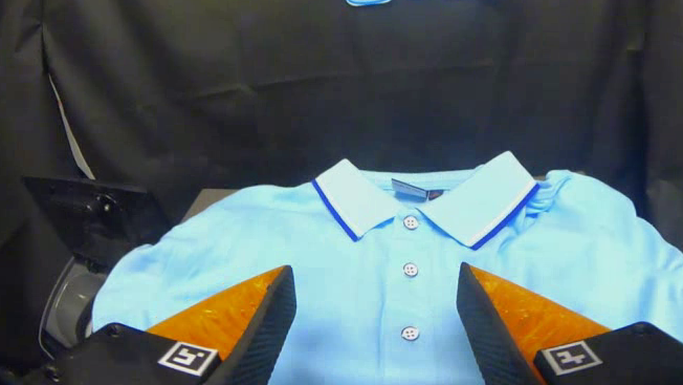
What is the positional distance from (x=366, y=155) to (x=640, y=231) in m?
0.757

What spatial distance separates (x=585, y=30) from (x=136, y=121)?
1.212 meters

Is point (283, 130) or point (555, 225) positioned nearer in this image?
point (555, 225)

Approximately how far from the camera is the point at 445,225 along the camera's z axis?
0.218 meters

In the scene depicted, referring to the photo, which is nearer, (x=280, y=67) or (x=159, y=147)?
(x=280, y=67)

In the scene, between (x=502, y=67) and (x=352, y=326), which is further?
(x=502, y=67)

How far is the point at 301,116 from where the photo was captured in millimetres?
856

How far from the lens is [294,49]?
750mm

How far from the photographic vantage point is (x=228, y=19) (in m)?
0.710

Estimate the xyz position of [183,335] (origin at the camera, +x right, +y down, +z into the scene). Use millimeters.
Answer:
(-53, 56, 97)

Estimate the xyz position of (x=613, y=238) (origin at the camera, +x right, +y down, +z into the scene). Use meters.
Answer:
(0.180, 0.046, 0.179)

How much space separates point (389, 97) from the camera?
78.7 cm

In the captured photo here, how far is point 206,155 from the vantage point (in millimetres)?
929

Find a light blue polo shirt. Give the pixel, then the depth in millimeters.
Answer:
(396, 377), 159 millimeters

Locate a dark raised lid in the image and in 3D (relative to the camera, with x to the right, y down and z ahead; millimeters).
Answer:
[97,214], at (-345, 53, 395)

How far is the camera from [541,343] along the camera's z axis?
0.274 ft

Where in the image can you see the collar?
(427, 193)

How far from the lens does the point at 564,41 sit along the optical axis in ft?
1.949

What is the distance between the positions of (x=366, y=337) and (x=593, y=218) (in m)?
0.180

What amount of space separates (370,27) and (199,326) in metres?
0.763
